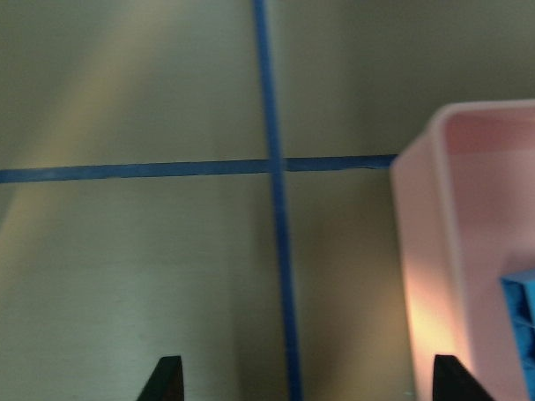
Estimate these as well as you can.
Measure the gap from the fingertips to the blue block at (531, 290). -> 0.193 meters
